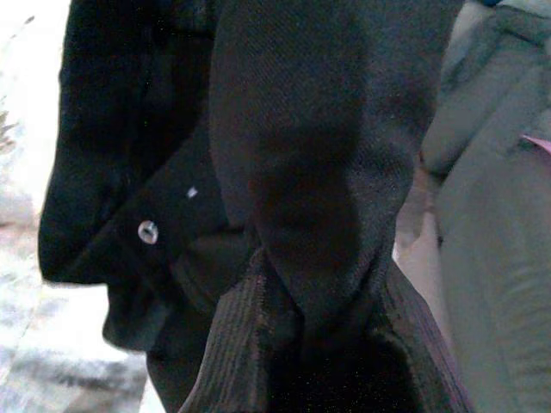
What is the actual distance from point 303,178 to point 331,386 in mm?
38

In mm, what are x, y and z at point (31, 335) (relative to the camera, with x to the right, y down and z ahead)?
(-477, 259, 672)

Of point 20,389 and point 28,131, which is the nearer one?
point 20,389

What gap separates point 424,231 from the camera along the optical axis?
942 millimetres

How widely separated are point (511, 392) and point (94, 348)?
2.411ft

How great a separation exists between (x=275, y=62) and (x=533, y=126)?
71.1cm

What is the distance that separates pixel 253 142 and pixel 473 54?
38.18 inches

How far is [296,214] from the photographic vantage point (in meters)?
0.060

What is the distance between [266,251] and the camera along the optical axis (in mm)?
66

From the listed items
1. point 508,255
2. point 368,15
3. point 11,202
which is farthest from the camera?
point 11,202

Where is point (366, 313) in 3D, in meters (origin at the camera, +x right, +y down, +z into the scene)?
(0.016, 0.019, 0.061)

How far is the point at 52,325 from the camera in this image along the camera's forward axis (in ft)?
2.249

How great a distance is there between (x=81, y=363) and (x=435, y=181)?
0.912 metres

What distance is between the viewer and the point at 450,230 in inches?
31.26

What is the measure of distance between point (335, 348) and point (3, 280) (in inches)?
34.60

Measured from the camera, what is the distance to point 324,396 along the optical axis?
63 mm

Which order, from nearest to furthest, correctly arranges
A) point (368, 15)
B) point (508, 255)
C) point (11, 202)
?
point (368, 15) → point (508, 255) → point (11, 202)

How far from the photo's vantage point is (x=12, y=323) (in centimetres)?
67.8

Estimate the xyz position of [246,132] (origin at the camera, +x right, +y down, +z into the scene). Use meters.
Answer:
(-0.005, -0.013, 0.064)

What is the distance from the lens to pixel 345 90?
55 mm

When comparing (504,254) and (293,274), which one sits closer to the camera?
(293,274)

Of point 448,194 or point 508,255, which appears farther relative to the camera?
point 448,194

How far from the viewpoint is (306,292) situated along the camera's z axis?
0.198ft
